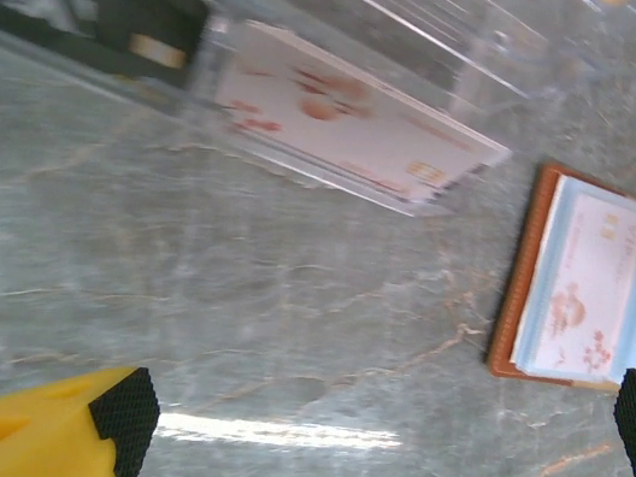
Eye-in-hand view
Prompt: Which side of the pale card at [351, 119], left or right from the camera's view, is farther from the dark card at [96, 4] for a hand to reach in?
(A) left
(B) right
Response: (B) right

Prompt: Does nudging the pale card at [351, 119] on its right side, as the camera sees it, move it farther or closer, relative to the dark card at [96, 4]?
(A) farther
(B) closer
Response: (B) closer

